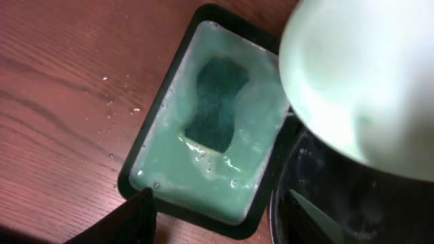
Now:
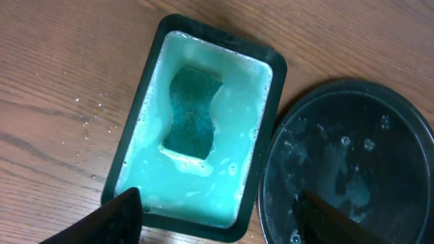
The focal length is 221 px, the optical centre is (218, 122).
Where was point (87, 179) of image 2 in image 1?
[105, 157]
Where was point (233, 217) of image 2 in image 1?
[243, 215]
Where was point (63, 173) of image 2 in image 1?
[83, 149]
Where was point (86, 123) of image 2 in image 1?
[111, 102]
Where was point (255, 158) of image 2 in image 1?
[273, 160]
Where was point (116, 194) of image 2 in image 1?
[131, 178]
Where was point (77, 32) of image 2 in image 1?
[113, 11]
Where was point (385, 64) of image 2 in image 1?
hidden
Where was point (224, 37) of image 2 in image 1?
[258, 33]
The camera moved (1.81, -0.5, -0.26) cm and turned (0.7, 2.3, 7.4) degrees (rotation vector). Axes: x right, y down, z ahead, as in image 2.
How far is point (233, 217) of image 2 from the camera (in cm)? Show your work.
Same point in image 1: (243, 215)
Lens distortion: small
Without the rotation = (243, 215) rotated by (-0.7, -2.3, -7.4) degrees = (246, 214)
Parallax in x = 246 - 233 = 13 px
Pixels from centre = 246 - 218 = 28 px
Depth = (focal length × move right - pixels from centre × move ahead) / parallax = (221 × 1.81 - 28 × (-0.26)) / 13 = (400.01 - (-7.28)) / 13 = 407.29 / 13 = 31.3 cm
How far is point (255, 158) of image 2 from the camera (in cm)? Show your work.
Same point in image 1: (273, 160)
Lens distortion: small
Without the rotation = (273, 160) rotated by (-0.7, -2.3, -7.4) degrees = (268, 156)
Parallax in x = 268 - 255 = 13 px
Pixels from centre = 268 - 218 = 50 px
Depth = (focal length × move right - pixels from centre × move ahead) / parallax = (221 × 1.81 - 50 × (-0.26)) / 13 = (400.01 - (-13)) / 13 = 413.01 / 13 = 31.8 cm
